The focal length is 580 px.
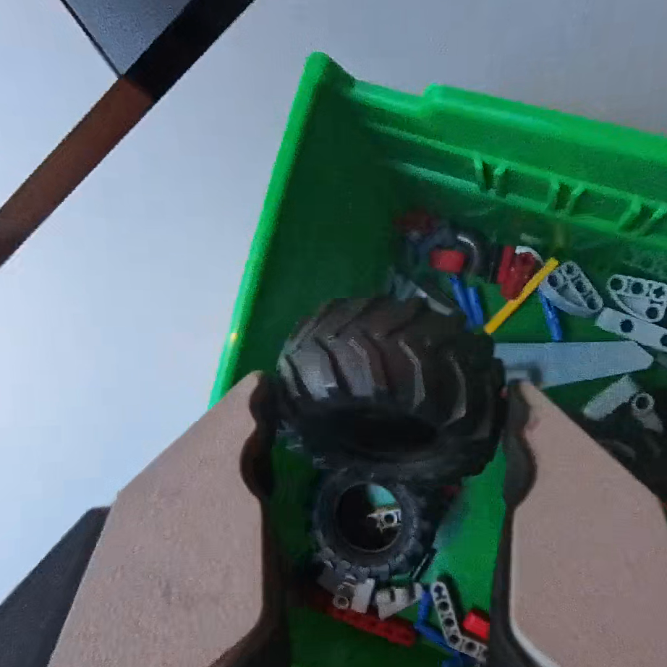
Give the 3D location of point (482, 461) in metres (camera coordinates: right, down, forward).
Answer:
(0.036, 0.032, 0.133)

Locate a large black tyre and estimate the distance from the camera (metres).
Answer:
(388, 372), 0.120 metres

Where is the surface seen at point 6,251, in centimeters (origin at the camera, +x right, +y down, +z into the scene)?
(-16.0, -3.5, 32.1)

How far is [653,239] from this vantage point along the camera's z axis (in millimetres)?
187

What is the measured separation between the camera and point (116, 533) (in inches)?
3.39

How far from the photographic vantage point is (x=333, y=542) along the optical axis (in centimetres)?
22.8

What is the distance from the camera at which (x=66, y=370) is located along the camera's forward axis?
0.309 m

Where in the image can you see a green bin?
[599,139]

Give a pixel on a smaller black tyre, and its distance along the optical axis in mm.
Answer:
[370,523], 244 mm

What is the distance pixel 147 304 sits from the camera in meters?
0.297

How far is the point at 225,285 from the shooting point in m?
0.286

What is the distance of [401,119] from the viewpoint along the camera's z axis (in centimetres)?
17.8

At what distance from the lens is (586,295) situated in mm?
229
